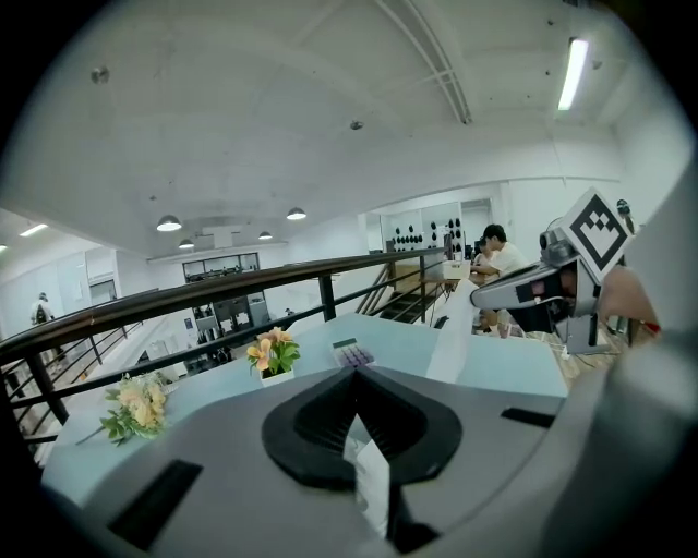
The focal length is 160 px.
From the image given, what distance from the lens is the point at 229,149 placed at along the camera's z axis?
2.196 metres

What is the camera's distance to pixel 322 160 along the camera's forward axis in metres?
3.323

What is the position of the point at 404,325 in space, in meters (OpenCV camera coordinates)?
(0.194, 0.162, 0.594)

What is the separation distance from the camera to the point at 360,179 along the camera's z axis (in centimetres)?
360.0

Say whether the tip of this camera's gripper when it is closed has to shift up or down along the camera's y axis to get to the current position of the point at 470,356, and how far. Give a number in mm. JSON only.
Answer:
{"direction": "down", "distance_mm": 139}

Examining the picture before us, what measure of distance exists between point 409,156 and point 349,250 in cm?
282.2

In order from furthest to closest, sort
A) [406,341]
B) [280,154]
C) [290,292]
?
[290,292], [280,154], [406,341]

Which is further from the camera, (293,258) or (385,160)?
(293,258)

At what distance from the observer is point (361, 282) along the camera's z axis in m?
3.158

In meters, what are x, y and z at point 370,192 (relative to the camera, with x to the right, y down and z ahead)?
(0.425, -2.150, 3.627)

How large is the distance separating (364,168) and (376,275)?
2.557 meters

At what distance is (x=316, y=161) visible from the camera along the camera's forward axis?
10.918 ft

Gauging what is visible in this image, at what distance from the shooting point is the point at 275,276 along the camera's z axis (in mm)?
615

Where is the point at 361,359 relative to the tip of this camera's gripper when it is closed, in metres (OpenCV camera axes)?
(0.014, 0.136, 0.274)

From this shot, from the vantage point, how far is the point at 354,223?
176.31 inches

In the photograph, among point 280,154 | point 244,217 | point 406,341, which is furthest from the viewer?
point 244,217

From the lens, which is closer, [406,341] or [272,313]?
[406,341]

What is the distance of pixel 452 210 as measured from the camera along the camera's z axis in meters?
4.210

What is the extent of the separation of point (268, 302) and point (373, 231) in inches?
203.50

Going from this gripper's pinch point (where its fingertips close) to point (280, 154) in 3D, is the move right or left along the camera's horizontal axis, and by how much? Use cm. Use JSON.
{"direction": "left", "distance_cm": 152.2}

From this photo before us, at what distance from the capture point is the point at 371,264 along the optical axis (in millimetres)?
1065

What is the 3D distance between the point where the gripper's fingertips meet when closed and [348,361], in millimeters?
306

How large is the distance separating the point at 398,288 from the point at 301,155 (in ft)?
12.506

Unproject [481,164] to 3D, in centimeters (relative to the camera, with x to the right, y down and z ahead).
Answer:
(231.9, -213.4, 212.2)

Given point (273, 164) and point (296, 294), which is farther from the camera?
point (296, 294)

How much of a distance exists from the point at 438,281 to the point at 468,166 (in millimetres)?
2649

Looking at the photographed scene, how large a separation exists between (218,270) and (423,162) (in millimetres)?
6861
